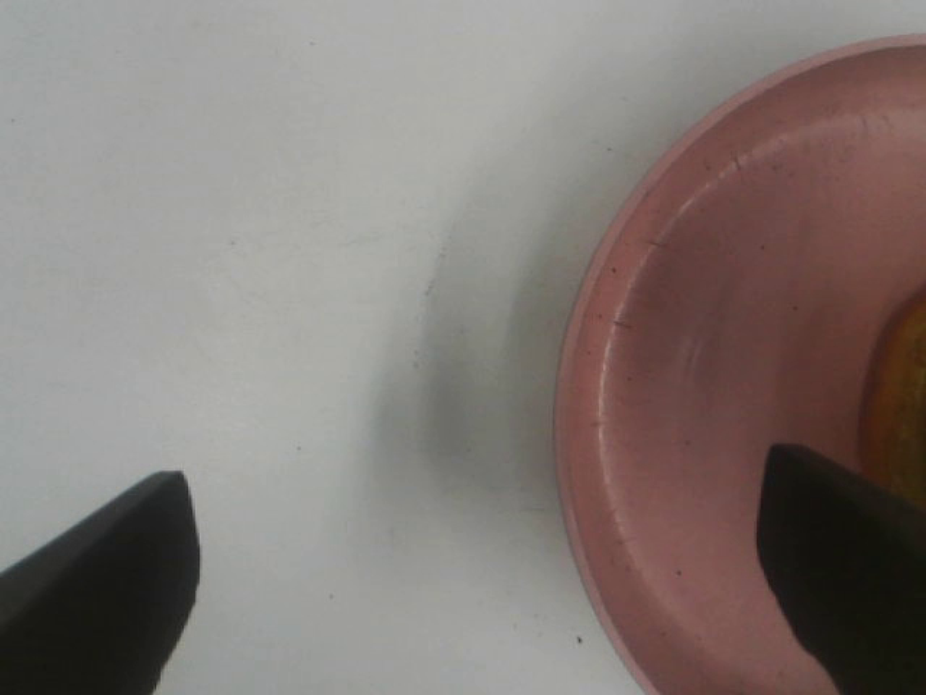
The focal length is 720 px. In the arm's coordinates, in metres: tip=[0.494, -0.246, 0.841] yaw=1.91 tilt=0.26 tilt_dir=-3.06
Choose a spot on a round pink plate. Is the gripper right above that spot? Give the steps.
Round pink plate: at (750, 274)
Where the gripper would land: (434, 391)
Gap right in the picture ≈ 0.090 m
Gap up in the picture ≈ 0.035 m
Picture right, in the arm's axes = (cos(yaw), sin(yaw)) = (cos(1.91), sin(1.91)) = (-0.333, 0.943)
Picture up, in the arm's axes = (-sin(yaw), cos(yaw)) = (-0.943, -0.333)
Move = gap right · picture right + gap up · picture up = 0.090 · (-0.333, 0.943) + 0.035 · (-0.943, -0.333) = (-0.063, 0.073) m
Target = tip + move = (0.494, -0.246) + (-0.063, 0.073) = (0.431, -0.173) m
Length of the move = √((-0.063)² + 0.073²) = 0.096 m
Lined up (within 0.02 m)? 0.096 ≥ 0.02, so no
